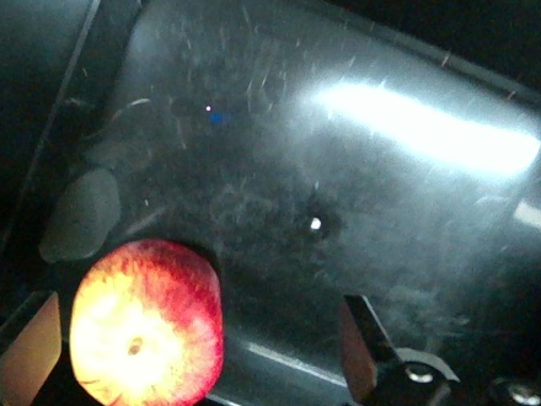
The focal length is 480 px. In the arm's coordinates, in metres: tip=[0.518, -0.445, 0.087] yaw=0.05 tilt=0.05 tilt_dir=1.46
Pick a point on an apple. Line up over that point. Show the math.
Apple: at (148, 327)
Where the gripper would land: (204, 287)
Error right in the image ~ -0.022 m
Error up in the image ~ -0.011 m
Image right, in the arm's axes = (cos(yaw), sin(yaw)) = (cos(0.05), sin(0.05)) = (0.999, 0.050)
Image up, in the arm's axes = (-sin(yaw), cos(yaw)) = (-0.050, 0.999)
Move = error right * image right + error up * image up = -0.022 * (0.999, 0.050) + (-0.011) * (-0.050, 0.999) = (-0.021, -0.012) m
Target = tip + move = (0.518, -0.445) + (-0.021, -0.012) = (0.497, -0.457) m
Length of the move = sqrt((-0.021)**2 + (-0.012)**2) = 0.024 m
Lined up to begin with (within 0.02 m)? 0.024 >= 0.02, so no
